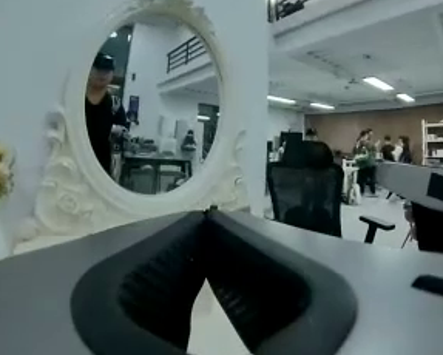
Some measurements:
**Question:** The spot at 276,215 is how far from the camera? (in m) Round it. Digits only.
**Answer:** 1.62

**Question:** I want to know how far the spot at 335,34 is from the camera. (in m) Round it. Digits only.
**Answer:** 2.41

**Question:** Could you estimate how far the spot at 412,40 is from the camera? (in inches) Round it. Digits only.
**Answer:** 98

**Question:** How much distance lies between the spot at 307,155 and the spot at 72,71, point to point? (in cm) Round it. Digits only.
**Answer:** 152

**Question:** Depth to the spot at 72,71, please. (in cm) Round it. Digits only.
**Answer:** 51

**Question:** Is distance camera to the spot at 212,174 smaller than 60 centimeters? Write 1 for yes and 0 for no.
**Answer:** 0

